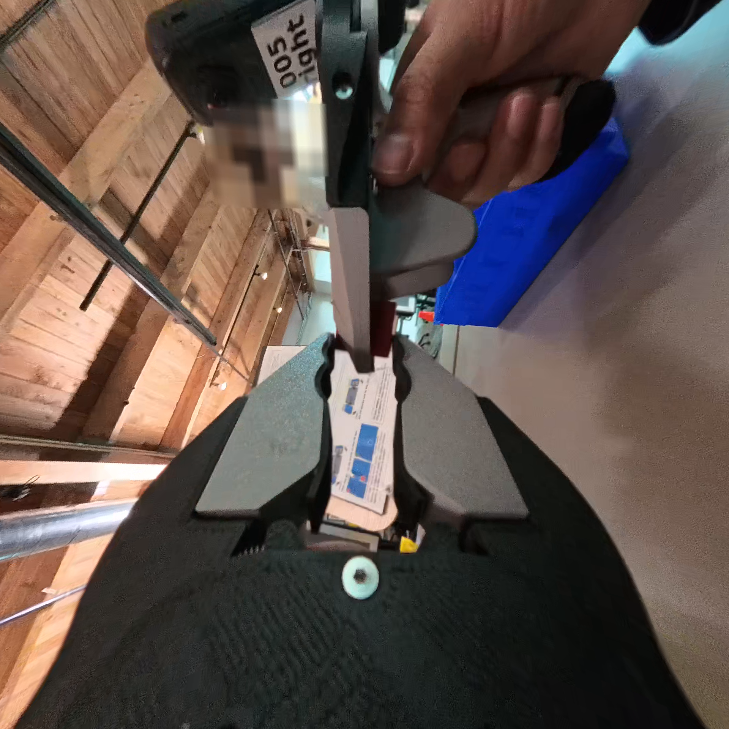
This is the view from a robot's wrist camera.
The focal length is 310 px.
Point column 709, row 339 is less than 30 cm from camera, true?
yes
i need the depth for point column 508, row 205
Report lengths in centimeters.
31.2 cm, roughly.
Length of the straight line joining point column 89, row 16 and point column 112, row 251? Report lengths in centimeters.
Looks like 169.1 cm.
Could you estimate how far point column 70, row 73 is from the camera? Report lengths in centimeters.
That's 216.9 cm.
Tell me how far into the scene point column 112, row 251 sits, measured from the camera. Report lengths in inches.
It's about 89.9 in away.
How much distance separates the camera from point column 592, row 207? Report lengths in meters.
I'd estimate 0.310 m.
